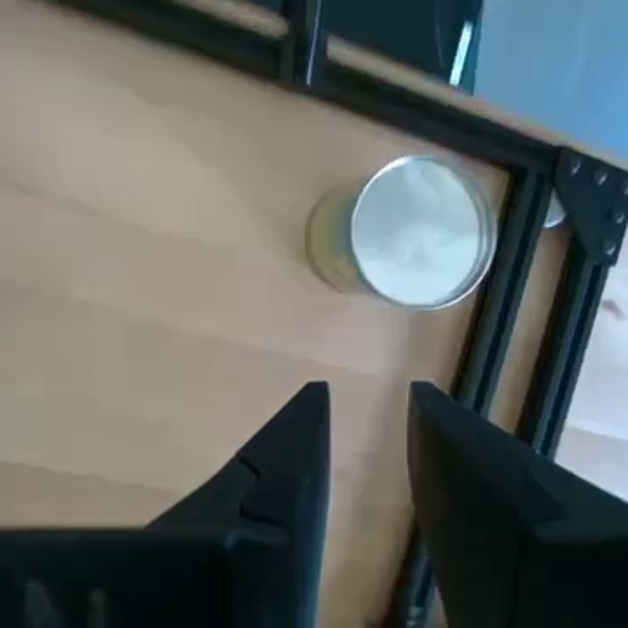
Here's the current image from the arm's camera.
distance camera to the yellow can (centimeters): 23.8
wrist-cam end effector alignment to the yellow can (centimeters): right 3.0, up 0.1
